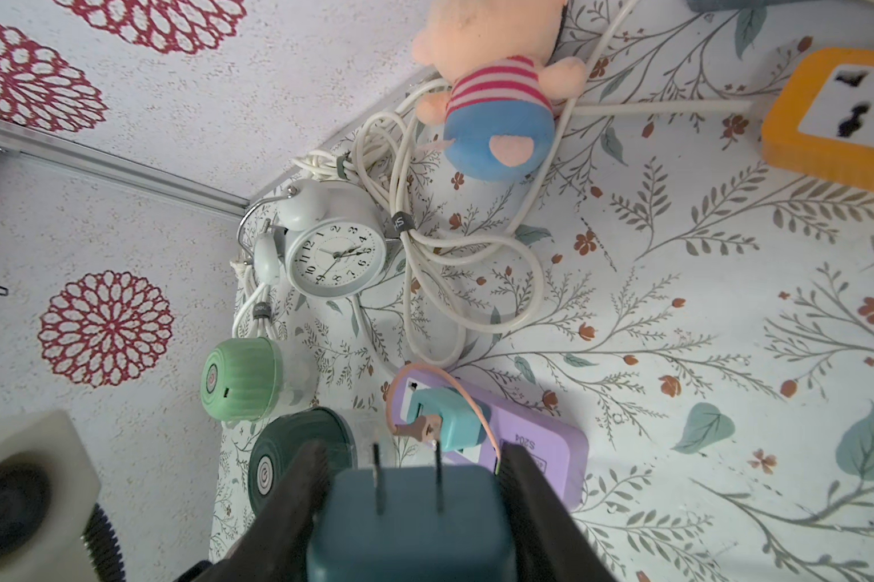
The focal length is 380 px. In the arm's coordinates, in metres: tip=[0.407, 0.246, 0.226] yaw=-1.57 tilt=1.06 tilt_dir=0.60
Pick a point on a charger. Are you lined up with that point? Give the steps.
Charger: at (405, 531)
Where the gripper would land if lowered vertically: (417, 468)
Offset right in the image ≈ 0.008 m, ignoring height (the point only appears left of the landing spot because of the viewpoint)
Offset up in the image ≈ -0.009 m
Image right, in the arm's axes = (cos(yaw), sin(yaw)) = (cos(-1.57), sin(-1.57)) = (0.001, -1.000)
Image up, in the arm's axes = (-sin(yaw), cos(yaw)) = (1.000, 0.001)
Move = offset right * image right + offset up * image up = 0.008 * (0.001, -1.000) + (-0.009) * (1.000, 0.001) = (-0.009, -0.008) m
New position = tip + move = (0.407, 0.246) + (-0.009, -0.008) = (0.398, 0.238) m
Length of the move = sqrt((-0.009)^2 + (-0.008)^2) = 0.012 m
Lined up (within 0.02 m)? 0.012 < 0.02, so yes
